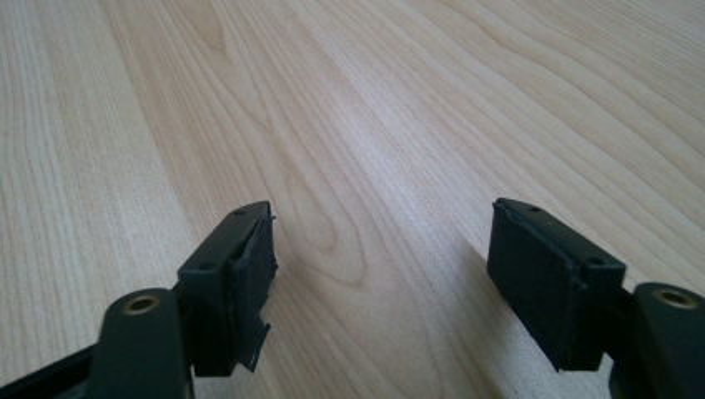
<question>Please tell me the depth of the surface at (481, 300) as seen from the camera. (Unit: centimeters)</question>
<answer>Looks like 10 centimeters.</answer>
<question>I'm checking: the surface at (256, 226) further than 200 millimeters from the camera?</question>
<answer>No</answer>
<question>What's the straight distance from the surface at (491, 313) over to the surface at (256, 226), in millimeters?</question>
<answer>Best guess: 67 millimeters.</answer>
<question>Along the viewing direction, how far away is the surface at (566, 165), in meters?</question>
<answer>0.12 meters or so.</answer>
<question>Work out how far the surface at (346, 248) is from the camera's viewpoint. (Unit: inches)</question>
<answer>It's 4 inches away.</answer>
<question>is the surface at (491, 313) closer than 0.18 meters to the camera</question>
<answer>Yes</answer>
